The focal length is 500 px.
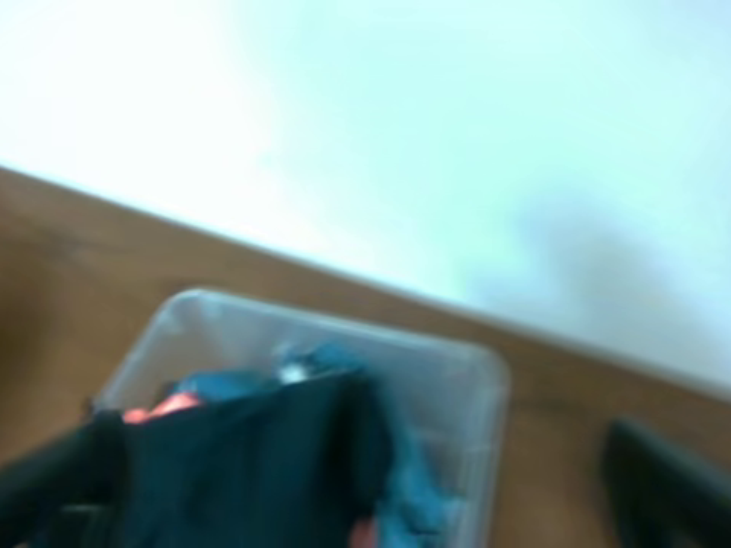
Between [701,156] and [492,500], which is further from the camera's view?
[492,500]

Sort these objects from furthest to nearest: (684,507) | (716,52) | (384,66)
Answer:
(384,66) > (716,52) > (684,507)

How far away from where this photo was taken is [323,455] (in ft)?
1.025

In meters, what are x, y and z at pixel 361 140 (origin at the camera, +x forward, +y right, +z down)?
(0.451, -0.003, -0.122)

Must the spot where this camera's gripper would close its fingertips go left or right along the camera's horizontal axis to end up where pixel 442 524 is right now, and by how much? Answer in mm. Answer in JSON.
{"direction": "right", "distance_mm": 52}

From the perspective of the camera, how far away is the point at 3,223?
0.710 m

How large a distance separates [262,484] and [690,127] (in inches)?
14.12

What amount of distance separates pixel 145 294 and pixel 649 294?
547 mm

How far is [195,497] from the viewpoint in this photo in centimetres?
29.0

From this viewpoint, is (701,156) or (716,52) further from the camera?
(701,156)

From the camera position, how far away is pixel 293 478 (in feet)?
0.977

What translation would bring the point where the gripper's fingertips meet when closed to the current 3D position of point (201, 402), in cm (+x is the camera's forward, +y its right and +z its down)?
(24.1, -11.1, 5.3)

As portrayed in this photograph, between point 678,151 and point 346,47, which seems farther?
point 346,47

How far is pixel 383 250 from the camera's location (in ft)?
1.791

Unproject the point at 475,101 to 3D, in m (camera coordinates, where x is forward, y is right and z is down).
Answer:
(0.378, 0.085, -0.133)

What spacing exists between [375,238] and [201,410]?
0.280m

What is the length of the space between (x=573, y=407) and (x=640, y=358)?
0.090m

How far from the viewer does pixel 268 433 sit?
31.5 cm

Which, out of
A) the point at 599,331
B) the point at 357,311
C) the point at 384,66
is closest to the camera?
the point at 384,66

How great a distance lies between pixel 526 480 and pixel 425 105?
13.15 inches

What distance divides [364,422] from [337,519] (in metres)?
0.065

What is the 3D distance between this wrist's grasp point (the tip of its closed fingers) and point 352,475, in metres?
0.252

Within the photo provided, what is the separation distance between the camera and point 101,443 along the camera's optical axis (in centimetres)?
8.2

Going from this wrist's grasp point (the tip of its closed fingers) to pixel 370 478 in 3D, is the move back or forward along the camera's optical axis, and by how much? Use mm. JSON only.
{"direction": "forward", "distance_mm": 236}

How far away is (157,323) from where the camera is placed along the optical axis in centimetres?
40.5

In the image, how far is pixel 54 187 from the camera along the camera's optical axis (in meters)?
0.759

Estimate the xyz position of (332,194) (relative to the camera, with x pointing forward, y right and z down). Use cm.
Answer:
(51.8, -3.4, -8.4)
